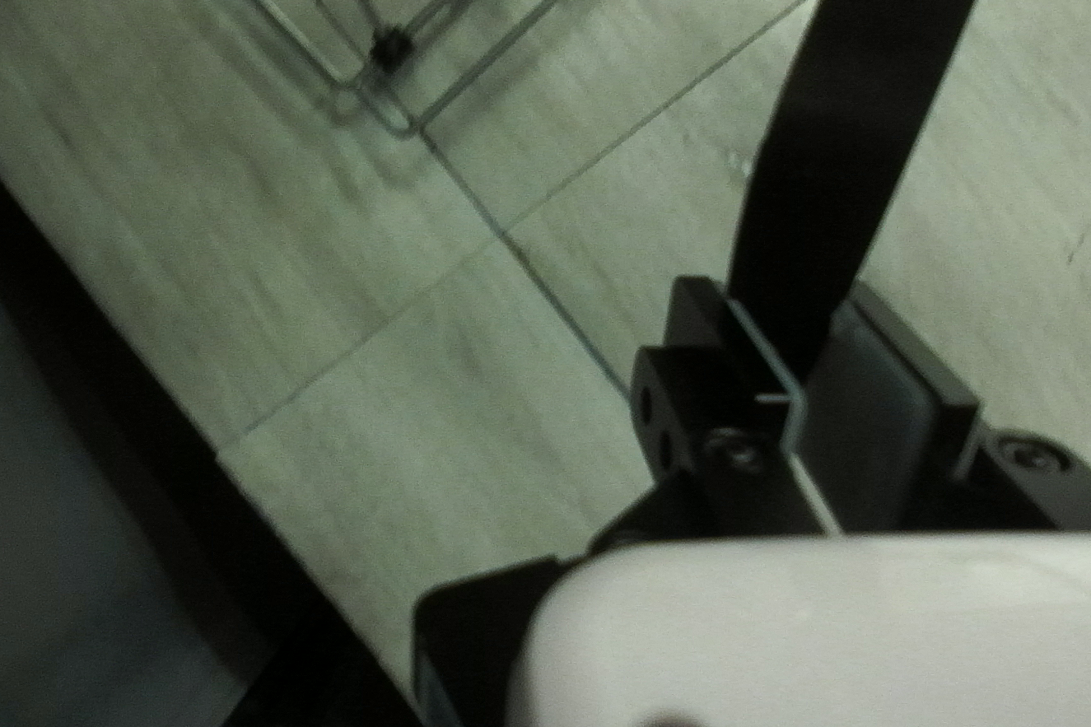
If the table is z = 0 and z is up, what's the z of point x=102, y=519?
3.1 cm
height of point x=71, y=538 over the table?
5.3 cm
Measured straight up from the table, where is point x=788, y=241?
24.3 cm
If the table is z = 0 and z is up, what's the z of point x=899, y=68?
25.4 cm
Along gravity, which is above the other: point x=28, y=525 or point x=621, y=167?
point x=28, y=525
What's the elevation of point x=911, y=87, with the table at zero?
25.3 cm
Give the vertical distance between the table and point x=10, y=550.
8.5 cm
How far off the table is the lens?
39.0 cm
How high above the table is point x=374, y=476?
0.0 cm
